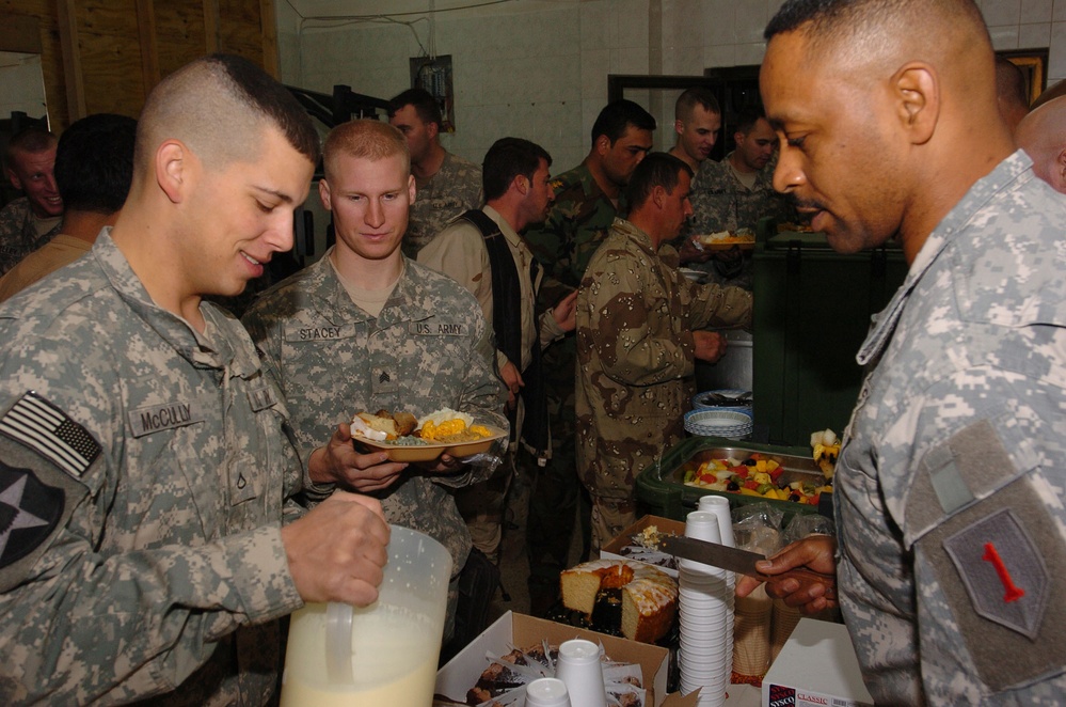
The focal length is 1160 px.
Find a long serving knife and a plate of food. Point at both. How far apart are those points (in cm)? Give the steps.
Long serving knife: at (736, 561), depth ≈ 167.4 cm
Plate of food: at (423, 435), depth ≈ 208.7 cm
Gap across the image ≈ 51.5 cm
Depth gap = 208.7 - 167.4 = 41.3 cm
Straight-line distance = √(gap across the image² + depth gap²) = √(51.5² + 41.3²) = 66.0 cm
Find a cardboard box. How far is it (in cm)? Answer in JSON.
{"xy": [637, 529], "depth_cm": 216.1}
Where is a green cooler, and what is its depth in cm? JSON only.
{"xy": [812, 329], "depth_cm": 251.3}
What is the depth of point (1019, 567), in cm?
120.2
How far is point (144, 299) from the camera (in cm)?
152.9
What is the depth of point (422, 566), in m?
1.42
